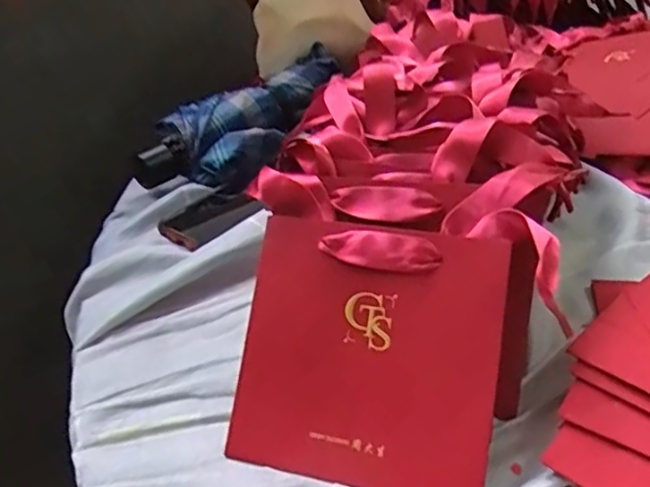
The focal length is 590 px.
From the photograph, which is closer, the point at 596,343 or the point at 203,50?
the point at 596,343

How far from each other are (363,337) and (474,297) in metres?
0.063

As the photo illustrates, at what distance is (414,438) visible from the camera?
30.9 centimetres

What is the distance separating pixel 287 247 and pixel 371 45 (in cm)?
31.5

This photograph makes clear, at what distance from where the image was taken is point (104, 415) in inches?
14.28

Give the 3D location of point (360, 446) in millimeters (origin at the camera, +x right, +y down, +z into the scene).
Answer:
(19, 108, 315)

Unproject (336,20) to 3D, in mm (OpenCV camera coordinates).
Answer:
(13, -254, 674)

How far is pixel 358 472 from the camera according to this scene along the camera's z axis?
313 millimetres

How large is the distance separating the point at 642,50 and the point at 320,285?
19.18 inches

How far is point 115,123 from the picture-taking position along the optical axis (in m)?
0.878

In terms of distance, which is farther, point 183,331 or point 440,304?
point 183,331

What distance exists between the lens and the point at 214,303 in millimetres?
444

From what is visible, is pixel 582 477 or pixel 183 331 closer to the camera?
pixel 582 477

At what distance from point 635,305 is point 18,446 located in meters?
0.646

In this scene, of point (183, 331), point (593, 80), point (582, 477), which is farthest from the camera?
point (593, 80)

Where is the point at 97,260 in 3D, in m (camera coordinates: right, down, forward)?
(-0.190, 0.014, 0.494)

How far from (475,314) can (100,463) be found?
22.6 cm

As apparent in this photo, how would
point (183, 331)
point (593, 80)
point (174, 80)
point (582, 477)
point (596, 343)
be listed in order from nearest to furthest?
point (582, 477), point (596, 343), point (183, 331), point (593, 80), point (174, 80)

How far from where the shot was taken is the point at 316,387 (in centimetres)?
32.8

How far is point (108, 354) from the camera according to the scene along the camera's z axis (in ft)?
1.340

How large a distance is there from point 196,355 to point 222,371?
26mm

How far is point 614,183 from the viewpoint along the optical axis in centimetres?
51.1

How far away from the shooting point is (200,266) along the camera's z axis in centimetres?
45.4
